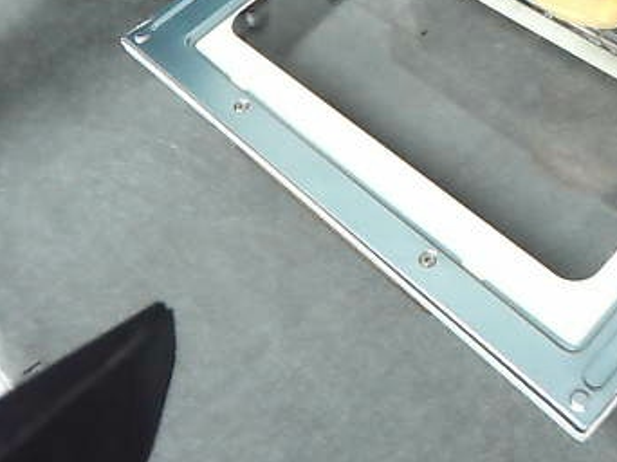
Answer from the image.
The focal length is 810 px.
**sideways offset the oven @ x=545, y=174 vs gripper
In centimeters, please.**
right by 6.2cm

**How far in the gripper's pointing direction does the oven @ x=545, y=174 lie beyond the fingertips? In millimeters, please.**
about 245mm

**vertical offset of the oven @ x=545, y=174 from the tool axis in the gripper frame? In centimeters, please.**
down by 8.5cm

